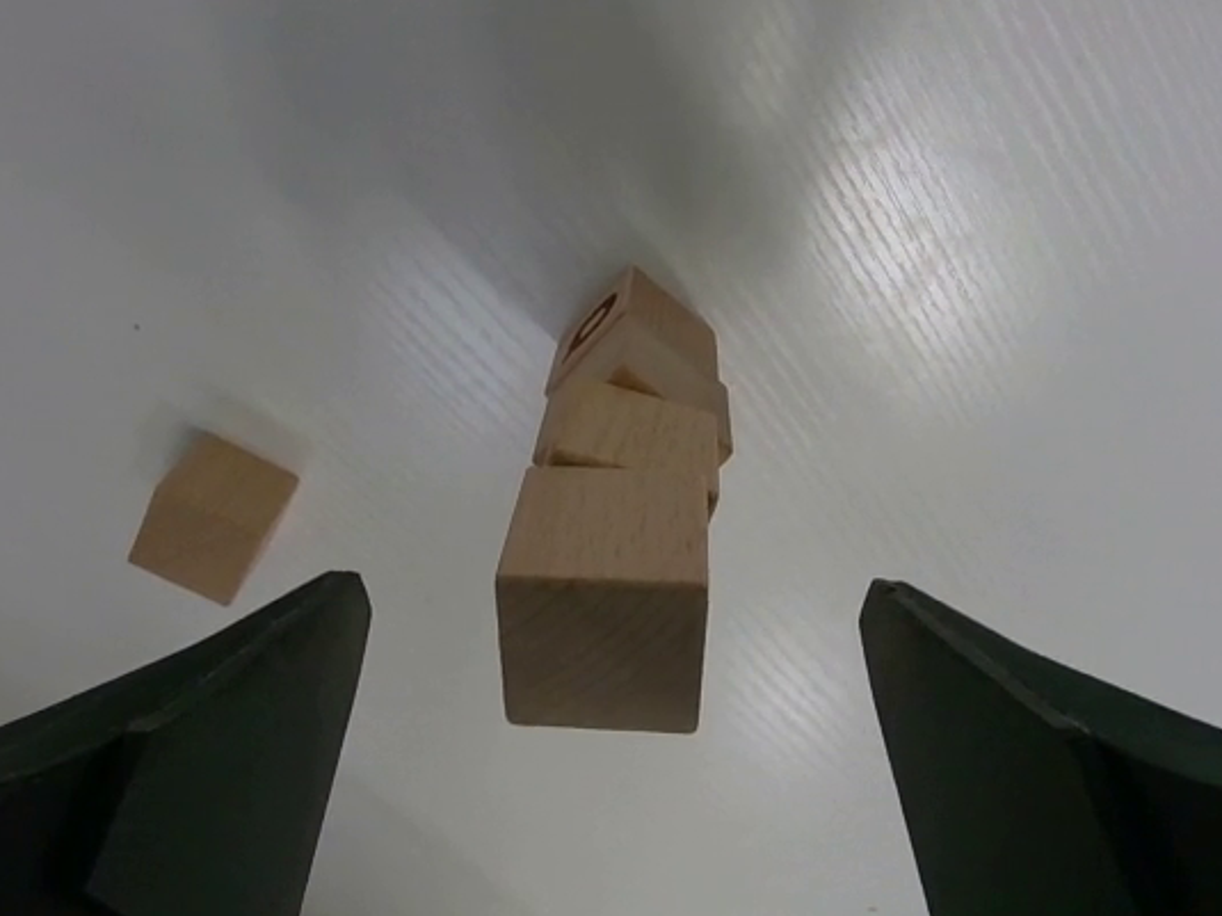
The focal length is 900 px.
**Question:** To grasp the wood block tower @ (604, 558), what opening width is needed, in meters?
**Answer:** Looks like 0.03 m.

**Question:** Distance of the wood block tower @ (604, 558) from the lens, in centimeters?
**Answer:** Estimated at 13 cm.

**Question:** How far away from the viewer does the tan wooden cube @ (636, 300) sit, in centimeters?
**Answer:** The tan wooden cube @ (636, 300) sits about 21 cm away.

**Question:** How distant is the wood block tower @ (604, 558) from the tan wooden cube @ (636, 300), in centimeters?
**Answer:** Somewhere around 9 cm.

